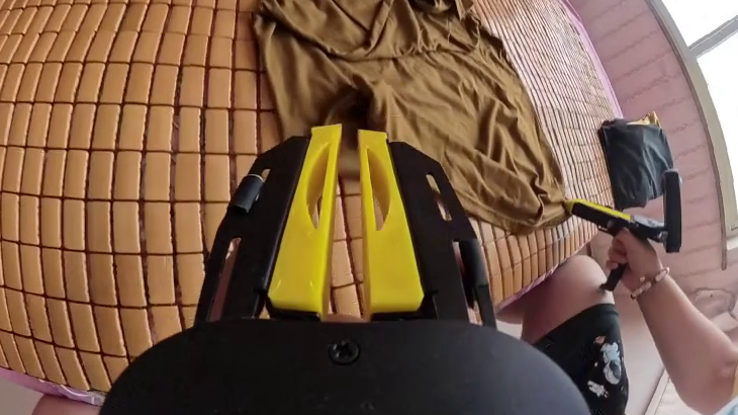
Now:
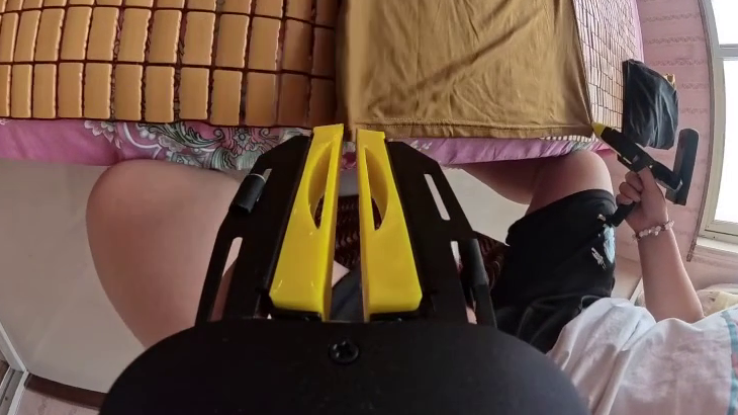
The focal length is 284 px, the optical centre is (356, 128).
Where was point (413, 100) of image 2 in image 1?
hidden
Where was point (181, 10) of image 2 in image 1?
[66, 298]
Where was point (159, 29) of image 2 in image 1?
[56, 315]
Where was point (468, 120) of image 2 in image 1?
hidden
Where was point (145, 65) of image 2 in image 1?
[56, 342]
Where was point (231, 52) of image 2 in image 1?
[113, 339]
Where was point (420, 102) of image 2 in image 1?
hidden
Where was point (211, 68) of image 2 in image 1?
[104, 350]
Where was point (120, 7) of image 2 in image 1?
[24, 289]
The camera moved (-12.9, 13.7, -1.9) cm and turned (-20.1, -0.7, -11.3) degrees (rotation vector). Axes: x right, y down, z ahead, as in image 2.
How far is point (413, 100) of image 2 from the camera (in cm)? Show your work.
Match in image 1: hidden, so can't triangulate
Depth by eye ≈ 29.5 cm
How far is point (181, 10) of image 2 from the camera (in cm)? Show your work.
Match in image 1: (66, 298)
Lens distortion: too large to triangulate
Depth by eye ≈ 19.6 cm
